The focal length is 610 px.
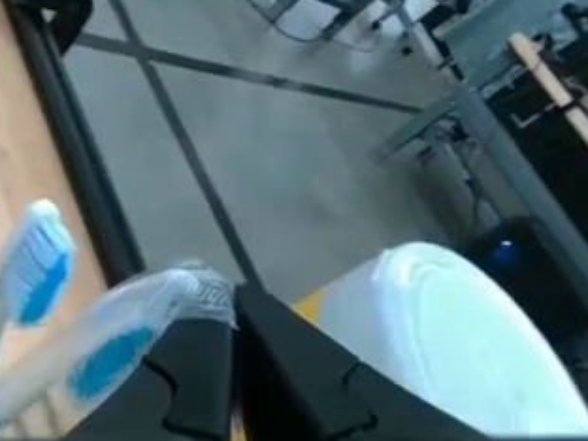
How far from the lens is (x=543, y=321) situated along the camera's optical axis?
2.577 meters

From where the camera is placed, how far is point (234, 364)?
0.082m

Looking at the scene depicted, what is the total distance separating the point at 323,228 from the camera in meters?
2.393

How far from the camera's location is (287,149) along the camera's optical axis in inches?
100.05

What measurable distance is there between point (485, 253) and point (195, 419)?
2.697 meters

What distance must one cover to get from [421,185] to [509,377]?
3.254 metres

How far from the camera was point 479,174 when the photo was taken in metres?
3.076

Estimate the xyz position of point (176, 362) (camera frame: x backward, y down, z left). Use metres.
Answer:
(-0.072, 0.017, 0.014)

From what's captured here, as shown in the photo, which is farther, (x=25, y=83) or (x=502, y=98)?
(x=502, y=98)

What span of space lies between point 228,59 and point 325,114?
0.607m

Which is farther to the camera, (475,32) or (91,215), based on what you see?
(475,32)

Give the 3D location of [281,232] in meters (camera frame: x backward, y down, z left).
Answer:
(-2.167, 0.041, 0.052)

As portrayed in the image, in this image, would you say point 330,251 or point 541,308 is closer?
point 330,251

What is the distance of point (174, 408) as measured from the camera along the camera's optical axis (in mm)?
62

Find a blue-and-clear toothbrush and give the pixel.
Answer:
[74, 355]

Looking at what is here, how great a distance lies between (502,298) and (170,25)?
2402 mm

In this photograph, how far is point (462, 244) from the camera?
3269mm

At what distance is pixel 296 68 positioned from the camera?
306.9 cm
